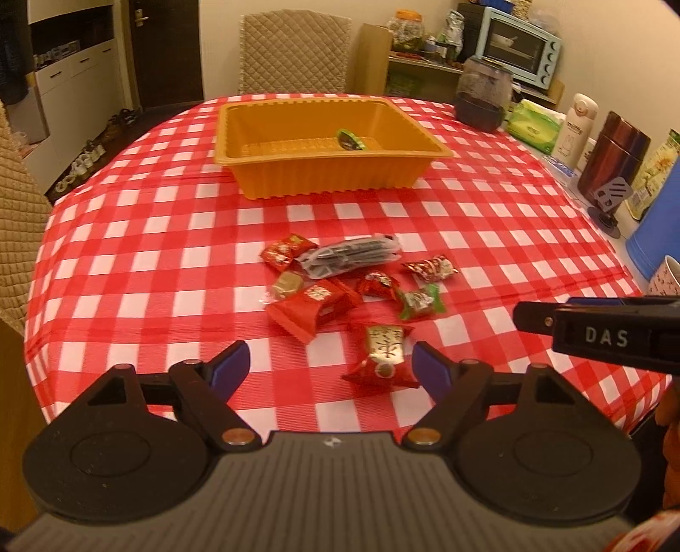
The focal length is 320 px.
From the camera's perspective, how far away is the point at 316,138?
0.481m

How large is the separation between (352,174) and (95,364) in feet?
1.075

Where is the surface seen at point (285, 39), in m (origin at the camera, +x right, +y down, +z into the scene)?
(-0.178, -0.885, 0.984)

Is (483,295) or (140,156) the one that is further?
(140,156)

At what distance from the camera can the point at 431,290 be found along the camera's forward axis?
0.269m

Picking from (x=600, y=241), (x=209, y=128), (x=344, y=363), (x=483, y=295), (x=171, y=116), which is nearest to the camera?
(x=344, y=363)

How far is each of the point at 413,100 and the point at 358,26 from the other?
2.677 ft

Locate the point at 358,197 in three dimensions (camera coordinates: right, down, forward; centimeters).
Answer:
(3.2, -8.6, 37.7)

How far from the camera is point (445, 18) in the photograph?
1095 millimetres

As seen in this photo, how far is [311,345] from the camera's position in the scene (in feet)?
0.782

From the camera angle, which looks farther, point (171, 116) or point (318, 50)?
point (171, 116)

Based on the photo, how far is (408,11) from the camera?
99.7cm

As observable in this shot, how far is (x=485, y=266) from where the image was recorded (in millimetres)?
315

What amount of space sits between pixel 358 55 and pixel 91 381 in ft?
5.039

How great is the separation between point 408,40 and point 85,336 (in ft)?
4.650

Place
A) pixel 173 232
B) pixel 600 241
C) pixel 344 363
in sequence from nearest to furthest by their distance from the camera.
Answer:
pixel 344 363 < pixel 173 232 < pixel 600 241

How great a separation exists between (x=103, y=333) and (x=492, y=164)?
1.992ft

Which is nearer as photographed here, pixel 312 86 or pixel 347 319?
pixel 347 319

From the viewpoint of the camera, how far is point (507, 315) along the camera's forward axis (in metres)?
0.271

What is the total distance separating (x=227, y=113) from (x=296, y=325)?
0.344 metres

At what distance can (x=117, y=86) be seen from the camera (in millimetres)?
2118

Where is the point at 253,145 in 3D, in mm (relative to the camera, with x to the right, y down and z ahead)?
(-121, -189, 453)

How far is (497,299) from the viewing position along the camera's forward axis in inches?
11.20
